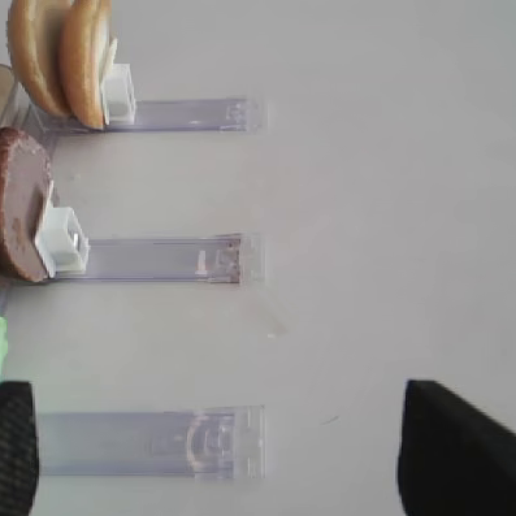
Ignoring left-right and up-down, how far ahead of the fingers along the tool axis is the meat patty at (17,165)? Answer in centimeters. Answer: Around 25.2 cm to go.
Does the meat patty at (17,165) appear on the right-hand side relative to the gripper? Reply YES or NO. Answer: NO
